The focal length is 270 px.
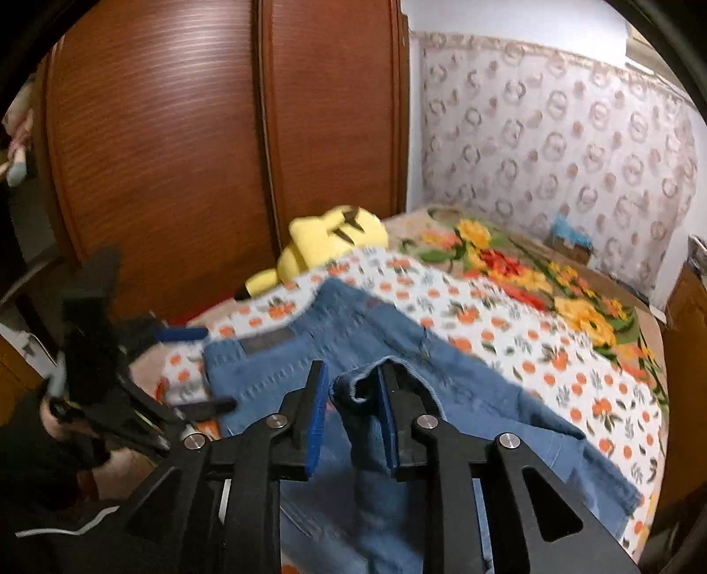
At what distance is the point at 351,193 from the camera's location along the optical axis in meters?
1.26

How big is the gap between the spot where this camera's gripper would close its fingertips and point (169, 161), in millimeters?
842

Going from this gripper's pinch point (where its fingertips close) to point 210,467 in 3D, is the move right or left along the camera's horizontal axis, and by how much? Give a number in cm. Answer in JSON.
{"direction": "left", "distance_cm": 4.1}

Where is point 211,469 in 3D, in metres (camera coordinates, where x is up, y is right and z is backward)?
(-0.045, -0.040, -0.059)

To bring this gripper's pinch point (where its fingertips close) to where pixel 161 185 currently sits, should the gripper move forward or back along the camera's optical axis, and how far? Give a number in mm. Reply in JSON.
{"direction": "forward", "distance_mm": 481}

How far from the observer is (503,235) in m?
1.15

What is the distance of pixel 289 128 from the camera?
2.766 feet

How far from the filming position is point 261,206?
36.53 inches

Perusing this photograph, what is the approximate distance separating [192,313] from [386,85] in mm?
1369

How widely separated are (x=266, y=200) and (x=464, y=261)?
0.75 meters

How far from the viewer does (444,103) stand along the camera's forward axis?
159.5cm

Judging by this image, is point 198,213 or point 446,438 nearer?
point 446,438

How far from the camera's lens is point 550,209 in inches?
59.12

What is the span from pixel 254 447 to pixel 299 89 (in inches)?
43.74

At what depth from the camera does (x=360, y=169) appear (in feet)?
4.05

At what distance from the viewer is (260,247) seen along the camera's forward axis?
1.00 m

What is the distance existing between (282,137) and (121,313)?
79.9 centimetres

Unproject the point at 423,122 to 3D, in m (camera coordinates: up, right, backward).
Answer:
(1.398, 0.511, -1.781)

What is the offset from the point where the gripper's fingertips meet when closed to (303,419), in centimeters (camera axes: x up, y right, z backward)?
(0.2, -1.7, 5.0)

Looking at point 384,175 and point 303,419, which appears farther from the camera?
point 384,175

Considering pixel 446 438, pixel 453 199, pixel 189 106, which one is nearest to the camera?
pixel 446 438

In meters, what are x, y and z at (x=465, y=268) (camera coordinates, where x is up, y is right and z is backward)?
(0.123, 0.377, -0.912)

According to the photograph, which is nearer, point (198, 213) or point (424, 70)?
point (198, 213)

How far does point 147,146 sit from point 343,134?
80.0 cm

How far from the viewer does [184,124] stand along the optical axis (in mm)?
573

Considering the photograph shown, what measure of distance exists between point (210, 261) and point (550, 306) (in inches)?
45.98

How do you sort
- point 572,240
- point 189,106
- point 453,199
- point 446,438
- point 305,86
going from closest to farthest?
point 446,438 → point 189,106 → point 305,86 → point 572,240 → point 453,199
